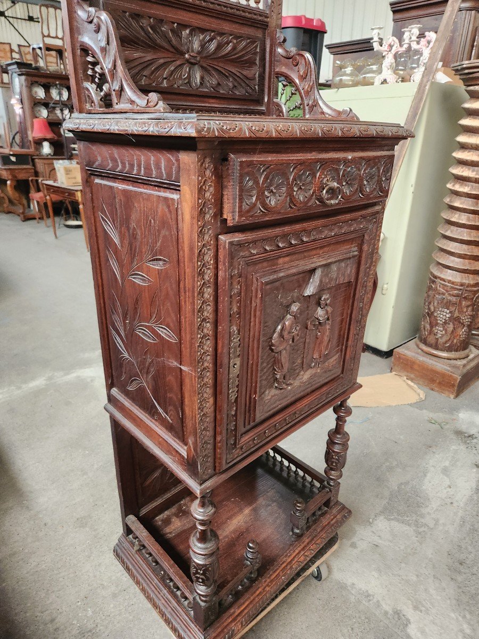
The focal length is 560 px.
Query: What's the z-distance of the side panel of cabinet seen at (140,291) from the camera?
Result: 1.20 m
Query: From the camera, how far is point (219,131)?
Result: 0.91 m
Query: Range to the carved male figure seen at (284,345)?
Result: 1.25 m
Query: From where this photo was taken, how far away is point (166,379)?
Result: 1.20 m
